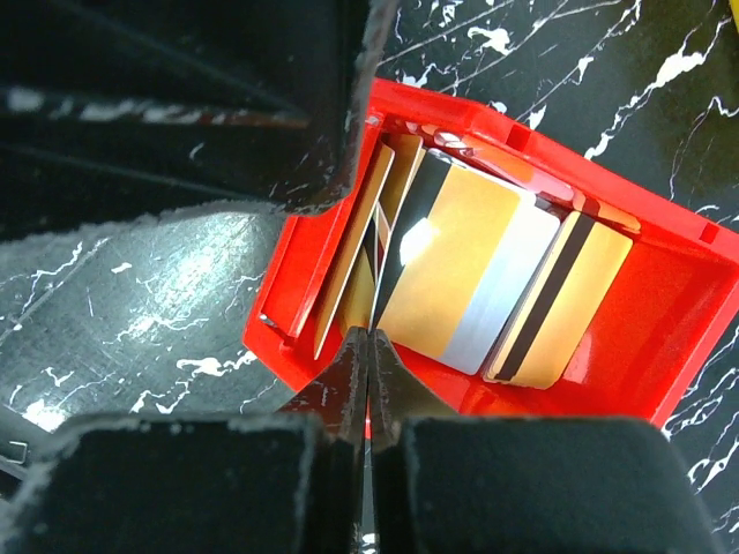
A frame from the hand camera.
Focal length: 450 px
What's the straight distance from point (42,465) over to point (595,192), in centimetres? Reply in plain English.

It's about 16.2 cm.

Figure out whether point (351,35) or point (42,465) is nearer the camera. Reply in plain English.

point (42,465)

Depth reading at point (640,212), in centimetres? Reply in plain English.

About 15.9 cm from the camera.

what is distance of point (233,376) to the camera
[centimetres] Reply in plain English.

That's 23.4 cm.

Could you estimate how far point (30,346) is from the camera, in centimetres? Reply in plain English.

Looks like 20.9 cm.

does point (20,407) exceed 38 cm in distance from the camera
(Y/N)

N

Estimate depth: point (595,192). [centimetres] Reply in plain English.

Approximately 15.3 cm.

